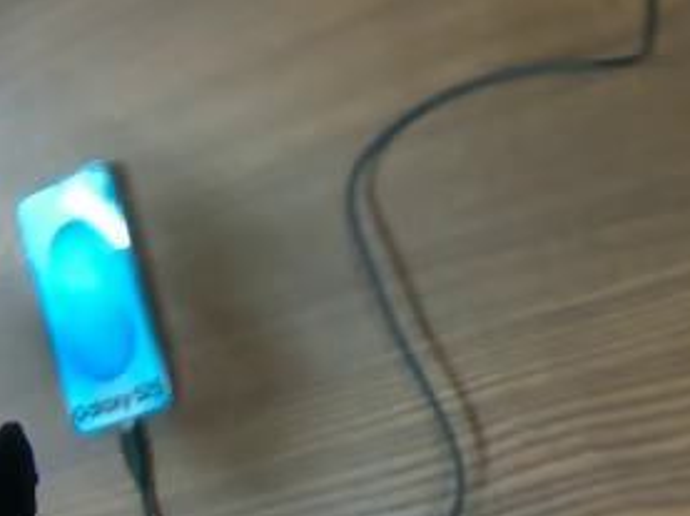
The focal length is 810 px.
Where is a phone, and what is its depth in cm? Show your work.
Position in the image: (75, 233)
Opposite edges: (61, 179), (126, 422)
Apparent size = √((126 - 61)² + (422 - 179)²) = 252 px
Real size ≈ 14.4 cm
Depth = focal length · real size / apparent size = 810 · 14.4 / 252 = 46.3 cm
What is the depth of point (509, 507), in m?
0.39
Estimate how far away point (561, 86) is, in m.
0.40
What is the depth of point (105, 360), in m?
0.45
